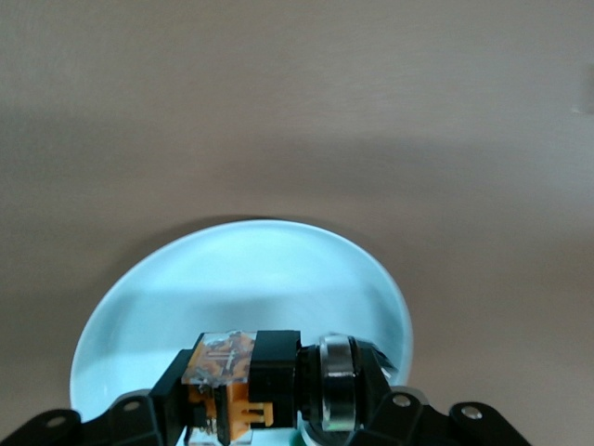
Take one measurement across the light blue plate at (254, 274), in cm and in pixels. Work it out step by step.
True size: about 16.3 cm
Edges: (83, 330), (400, 293)
Apparent size = sqrt((400 - 83)^2 + (330 - 293)^2) = 319 px
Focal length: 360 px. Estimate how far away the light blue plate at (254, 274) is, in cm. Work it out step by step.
Distance from the camera = focal length * true size / apparent size = 360 * 16.3 / 319 = 18.4 cm
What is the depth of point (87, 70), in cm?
15.5
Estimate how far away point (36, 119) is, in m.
0.155
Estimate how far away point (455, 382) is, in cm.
26.4
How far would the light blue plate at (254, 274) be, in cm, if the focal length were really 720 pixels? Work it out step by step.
Distance from the camera = focal length * true size / apparent size = 720 * 16.3 / 319 = 36.8 cm
